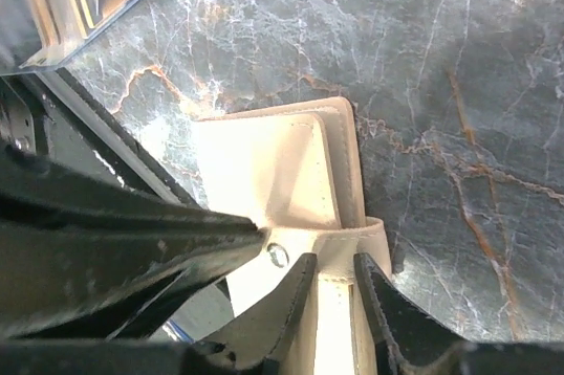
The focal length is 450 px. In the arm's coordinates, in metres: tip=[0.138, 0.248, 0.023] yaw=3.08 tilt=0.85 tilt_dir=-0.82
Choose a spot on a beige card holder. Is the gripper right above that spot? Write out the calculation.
Beige card holder: pixel (278, 160)
Where the gripper would land: (336, 262)
Offset right in the image ≈ -0.027 m
Offset up in the image ≈ 0.029 m
Image right, in the arm's axes = (cos(yaw), sin(yaw)) = (cos(3.08), sin(3.08)) = (-0.998, 0.062)
Image up, in the arm's axes = (-sin(yaw), cos(yaw)) = (-0.062, -0.998)
Move = offset right × image right + offset up × image up = -0.027 × (-0.998, 0.062) + 0.029 × (-0.062, -0.998) = (0.025, -0.031) m
Target = tip + move = (0.138, 0.248) + (0.025, -0.031) = (0.163, 0.217) m
Length of the move = √(0.025² + (-0.031)²) = 0.040 m
Lined up (within 0.02 m)? 0.040 ≥ 0.02, so no
